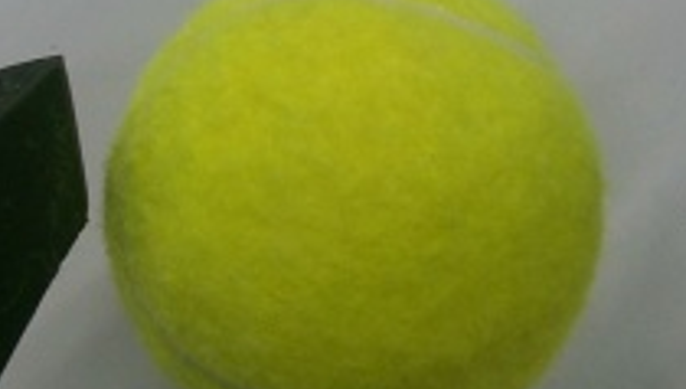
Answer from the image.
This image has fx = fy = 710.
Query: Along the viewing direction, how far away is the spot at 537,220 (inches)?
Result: 2.9
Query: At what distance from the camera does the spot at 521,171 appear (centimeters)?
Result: 7.3
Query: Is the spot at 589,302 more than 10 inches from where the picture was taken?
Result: No.
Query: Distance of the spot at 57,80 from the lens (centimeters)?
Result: 9.0
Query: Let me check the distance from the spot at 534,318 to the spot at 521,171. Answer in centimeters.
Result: 1.6
